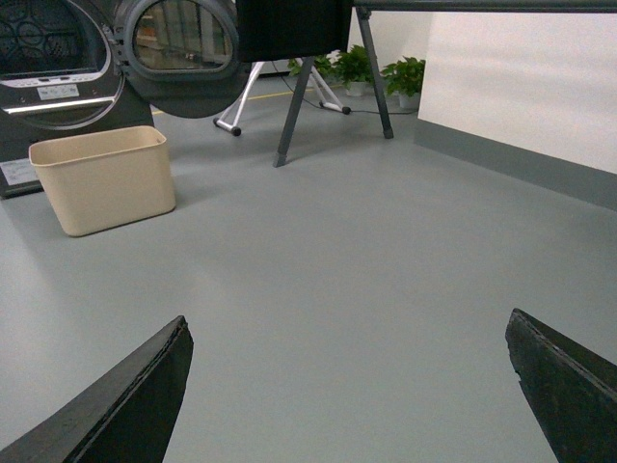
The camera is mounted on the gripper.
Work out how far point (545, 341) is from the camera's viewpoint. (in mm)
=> 84 millimeters.
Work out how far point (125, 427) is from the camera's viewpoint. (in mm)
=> 71 millimeters.
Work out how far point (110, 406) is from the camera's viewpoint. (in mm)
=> 68 millimeters.
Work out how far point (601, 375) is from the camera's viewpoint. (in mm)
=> 73 millimeters.
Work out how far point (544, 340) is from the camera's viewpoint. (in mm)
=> 84 millimeters.
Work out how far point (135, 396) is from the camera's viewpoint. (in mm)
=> 73 millimeters.
